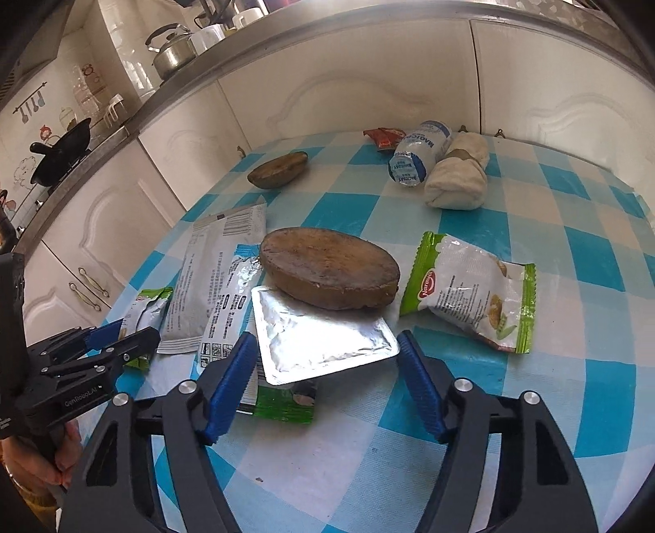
the green wrapper at x=283, y=404 depth from viewpoint (cm) = 11.3
the red sachet at x=383, y=137 depth from viewpoint (cm) = 25.8
point x=435, y=81 depth from viewpoint (cm) = 22.8
the silver foil sachet at x=324, y=340 depth from viewpoint (cm) = 11.5
